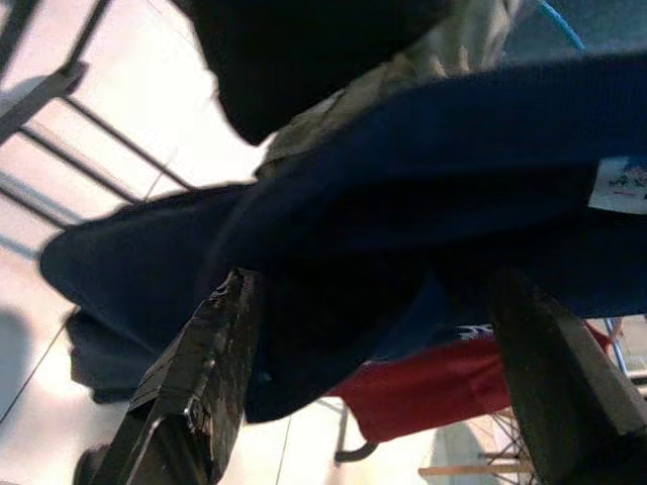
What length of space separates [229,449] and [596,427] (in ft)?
0.208

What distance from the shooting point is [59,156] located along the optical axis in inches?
25.70

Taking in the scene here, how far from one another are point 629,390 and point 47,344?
704 mm

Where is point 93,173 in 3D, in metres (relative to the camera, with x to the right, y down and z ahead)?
(-0.391, -0.115, 0.686)

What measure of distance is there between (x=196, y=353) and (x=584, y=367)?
0.214 ft

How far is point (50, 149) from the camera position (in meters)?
0.647

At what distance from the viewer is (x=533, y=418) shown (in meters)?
0.078

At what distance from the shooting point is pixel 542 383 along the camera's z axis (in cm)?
7.6

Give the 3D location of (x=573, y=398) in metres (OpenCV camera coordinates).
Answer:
(0.041, 0.026, 0.066)

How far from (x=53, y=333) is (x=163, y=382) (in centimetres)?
66.2

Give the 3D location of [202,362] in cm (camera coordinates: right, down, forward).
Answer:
(-2.1, 2.0, 6.9)

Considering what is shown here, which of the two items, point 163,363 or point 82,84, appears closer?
point 163,363

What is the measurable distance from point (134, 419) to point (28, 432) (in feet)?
2.127

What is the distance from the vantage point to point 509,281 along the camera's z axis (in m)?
0.096

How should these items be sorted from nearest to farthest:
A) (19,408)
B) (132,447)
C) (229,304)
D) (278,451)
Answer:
(132,447), (229,304), (19,408), (278,451)

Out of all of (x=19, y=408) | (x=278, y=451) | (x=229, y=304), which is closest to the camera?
(x=229, y=304)

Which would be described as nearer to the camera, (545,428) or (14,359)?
(545,428)

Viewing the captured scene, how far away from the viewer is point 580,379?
66mm

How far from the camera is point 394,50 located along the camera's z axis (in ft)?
0.829

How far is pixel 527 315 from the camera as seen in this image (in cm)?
8.5

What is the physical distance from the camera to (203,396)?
0.065m

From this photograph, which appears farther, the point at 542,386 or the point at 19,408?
the point at 19,408

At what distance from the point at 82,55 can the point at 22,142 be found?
0.207 m
